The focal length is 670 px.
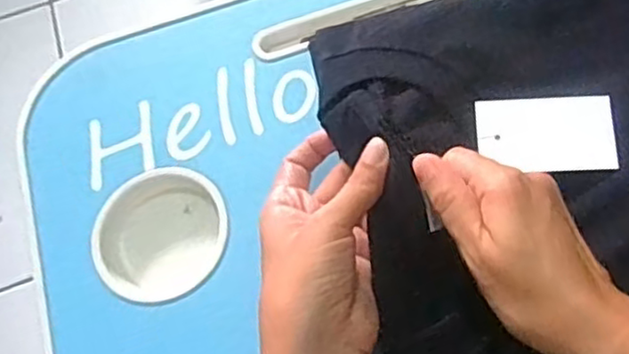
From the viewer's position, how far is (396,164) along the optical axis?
355mm

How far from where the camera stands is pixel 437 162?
33.0cm

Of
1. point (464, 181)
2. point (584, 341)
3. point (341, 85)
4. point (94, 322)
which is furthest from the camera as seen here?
point (94, 322)

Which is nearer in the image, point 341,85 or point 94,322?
point 341,85

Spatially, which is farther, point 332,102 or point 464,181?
point 332,102

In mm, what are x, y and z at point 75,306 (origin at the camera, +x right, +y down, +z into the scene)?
(-128, 71, 425)

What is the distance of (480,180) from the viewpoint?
31.8 cm

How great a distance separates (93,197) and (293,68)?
142 mm

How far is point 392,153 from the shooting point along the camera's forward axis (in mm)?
354

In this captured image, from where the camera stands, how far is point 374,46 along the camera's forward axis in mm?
380

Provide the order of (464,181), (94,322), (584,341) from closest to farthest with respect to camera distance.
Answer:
(584,341) < (464,181) < (94,322)

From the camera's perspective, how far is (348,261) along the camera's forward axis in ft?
1.089

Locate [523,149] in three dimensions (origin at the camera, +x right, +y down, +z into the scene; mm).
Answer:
(120, -15, 367)

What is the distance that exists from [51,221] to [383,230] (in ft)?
0.673

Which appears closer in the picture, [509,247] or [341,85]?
[509,247]

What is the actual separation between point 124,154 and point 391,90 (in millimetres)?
181

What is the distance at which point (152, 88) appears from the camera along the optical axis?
46.2cm

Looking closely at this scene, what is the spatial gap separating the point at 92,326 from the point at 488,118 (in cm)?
25.3

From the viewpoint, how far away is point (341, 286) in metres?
0.326

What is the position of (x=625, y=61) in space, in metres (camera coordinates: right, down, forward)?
(0.189, -0.070, 0.372)

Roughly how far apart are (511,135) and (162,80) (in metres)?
0.230

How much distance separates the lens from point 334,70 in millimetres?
381

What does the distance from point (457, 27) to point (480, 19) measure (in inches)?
0.68
